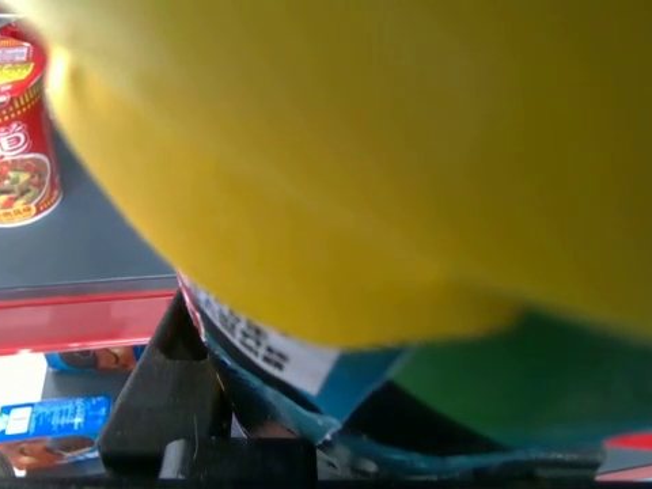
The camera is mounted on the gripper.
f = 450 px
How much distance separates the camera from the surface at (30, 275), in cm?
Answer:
27.7 cm or so.
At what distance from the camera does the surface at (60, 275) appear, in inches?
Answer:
Roughly 11.1 in.
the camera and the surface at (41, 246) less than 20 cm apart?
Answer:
Nope.
